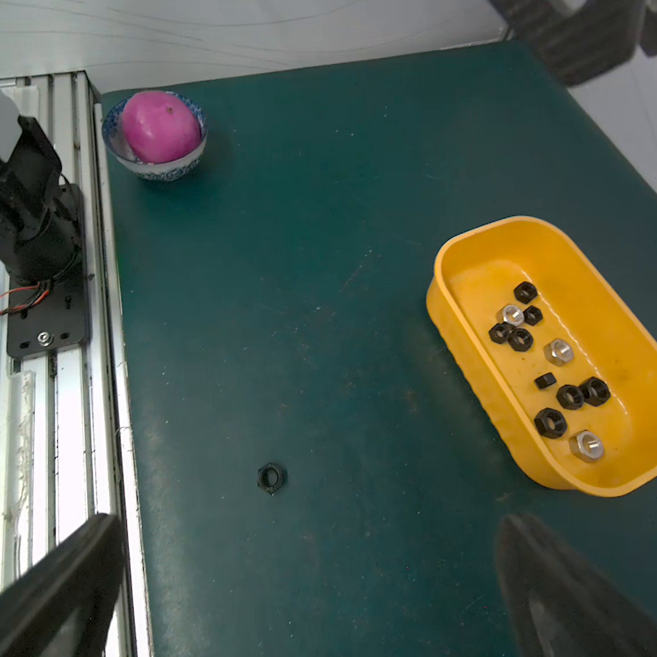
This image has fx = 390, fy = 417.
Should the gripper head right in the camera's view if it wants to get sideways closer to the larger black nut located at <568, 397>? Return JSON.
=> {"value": "yes"}
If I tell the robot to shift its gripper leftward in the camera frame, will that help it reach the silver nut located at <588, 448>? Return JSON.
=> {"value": "no"}
